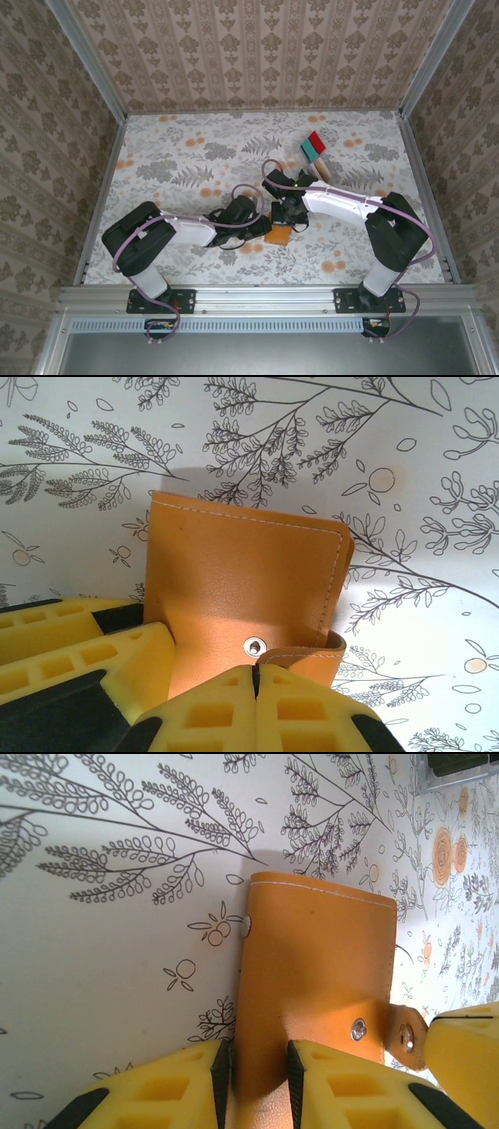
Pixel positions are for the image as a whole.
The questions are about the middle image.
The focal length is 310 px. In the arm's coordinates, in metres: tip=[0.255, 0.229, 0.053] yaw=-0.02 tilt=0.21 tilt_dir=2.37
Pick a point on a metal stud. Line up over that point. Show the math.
Metal stud: pixel (253, 647)
Where the gripper would land: (264, 639)
Gap right in the image ≈ -0.005 m
Gap up in the image ≈ -0.003 m
Image right, in the arm's axes = (cos(yaw), sin(yaw)) = (cos(-0.02), sin(-0.02)) = (1.000, -0.020)
Image up, in the arm's axes = (-sin(yaw), cos(yaw)) = (0.020, 1.000)
Move = gap right × image right + gap up × image up = -0.005 × (1.000, -0.020) + (-0.003) × (0.020, 1.000) = (-0.005, -0.003) m
Goal = tip + move = (0.255, 0.229) + (-0.005, -0.003) = (0.250, 0.226) m
Distance to move = √((-0.005)² + (-0.003)²) = 0.006 m
Lined up before moving (within 0.02 m)? 0.006 < 0.02, so yes
